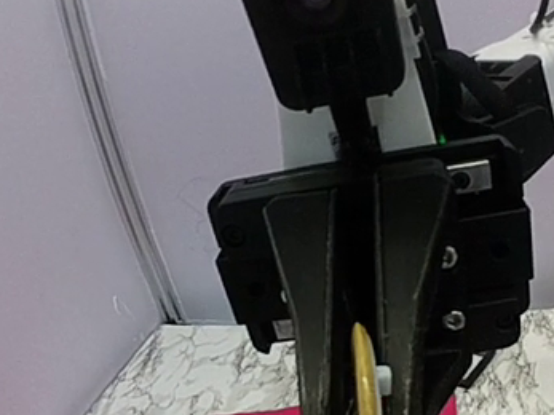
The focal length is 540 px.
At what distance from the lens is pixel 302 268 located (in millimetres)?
130

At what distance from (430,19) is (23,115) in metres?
0.70

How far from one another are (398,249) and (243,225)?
0.05 meters

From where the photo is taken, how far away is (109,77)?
87.5cm

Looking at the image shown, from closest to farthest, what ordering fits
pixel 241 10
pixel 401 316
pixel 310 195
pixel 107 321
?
pixel 401 316, pixel 310 195, pixel 241 10, pixel 107 321

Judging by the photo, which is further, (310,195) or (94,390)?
(94,390)

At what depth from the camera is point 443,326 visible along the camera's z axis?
0.494 feet

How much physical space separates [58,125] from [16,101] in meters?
0.09

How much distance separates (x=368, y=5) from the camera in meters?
0.12

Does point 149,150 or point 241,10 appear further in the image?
point 149,150

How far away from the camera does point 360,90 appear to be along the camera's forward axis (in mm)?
139

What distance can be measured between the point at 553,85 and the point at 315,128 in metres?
0.18

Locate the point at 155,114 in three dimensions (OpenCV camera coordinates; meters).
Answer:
(-0.202, -0.152, 0.869)

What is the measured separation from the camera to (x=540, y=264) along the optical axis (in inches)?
28.39

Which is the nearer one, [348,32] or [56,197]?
[348,32]

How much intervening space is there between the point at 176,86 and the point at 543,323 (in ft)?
2.14

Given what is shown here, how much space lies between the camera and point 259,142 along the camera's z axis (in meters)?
0.82

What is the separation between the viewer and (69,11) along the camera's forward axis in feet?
2.72

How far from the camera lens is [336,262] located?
13.1 cm

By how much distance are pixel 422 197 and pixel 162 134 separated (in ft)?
2.58

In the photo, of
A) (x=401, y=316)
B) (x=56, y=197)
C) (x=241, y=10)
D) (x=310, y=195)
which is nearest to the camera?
(x=401, y=316)

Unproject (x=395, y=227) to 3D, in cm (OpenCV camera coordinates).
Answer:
(2.9, 0.5, 13.2)

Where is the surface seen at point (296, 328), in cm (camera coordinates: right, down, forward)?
(0.4, 2.7, 11.8)
